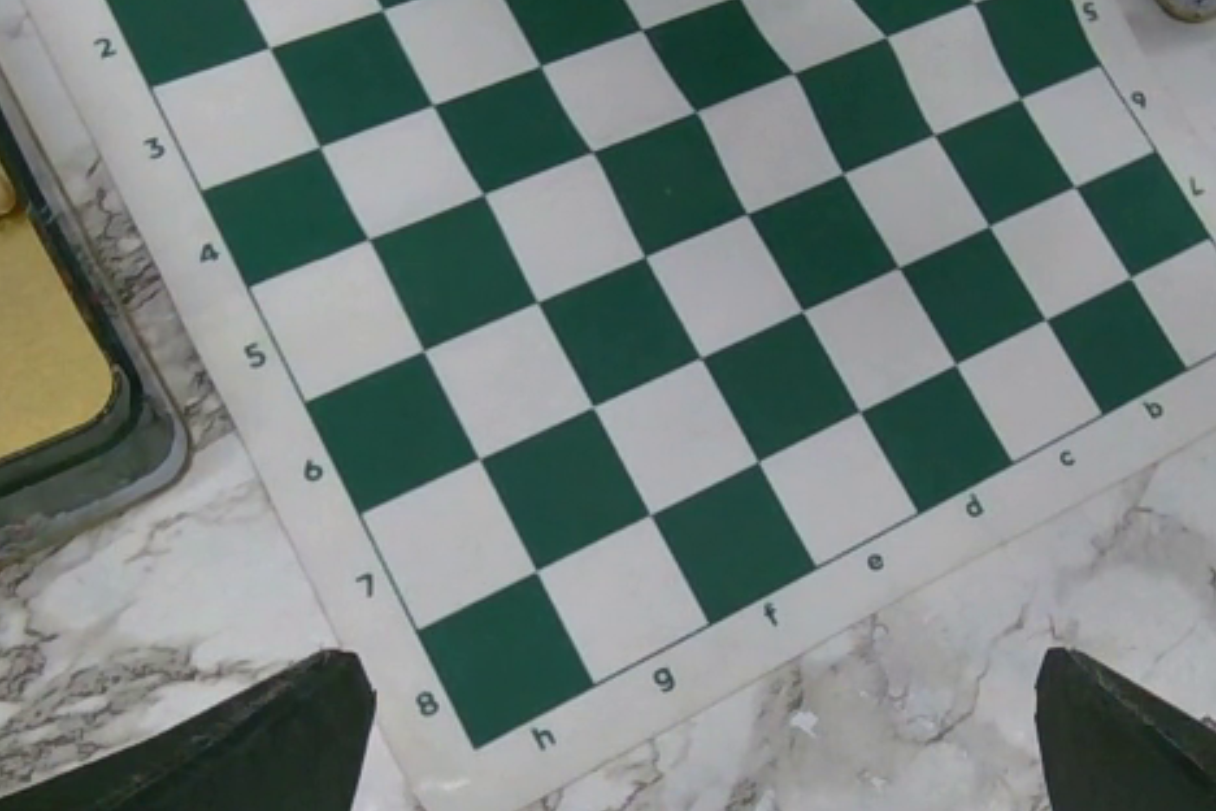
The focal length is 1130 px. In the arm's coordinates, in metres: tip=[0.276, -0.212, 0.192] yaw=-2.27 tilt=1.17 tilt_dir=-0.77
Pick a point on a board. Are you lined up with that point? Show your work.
Board: pixel (715, 258)
Where the gripper would land if lowered vertically: (619, 779)
Error right in the picture ≈ 0.025 m
Error up in the picture ≈ 0.162 m
Picture right, in the arm's axes = (cos(yaw), sin(yaw)) = (cos(-2.27), sin(-2.27)) = (-0.644, -0.765)
Picture up, in the arm's axes = (-sin(yaw), cos(yaw)) = (0.765, -0.644)
Move = error right * picture right + error up * picture up = 0.025 * (-0.644, -0.765) + 0.162 * (0.765, -0.644) = (0.108, -0.123) m
Target = tip + move = (0.276, -0.212) + (0.108, -0.123) = (0.384, -0.335) m
Length of the move = sqrt(0.108^2 + (-0.123)^2) = 0.164 m
Lined up (within 0.02 m)? 0.164 >= 0.02, so no
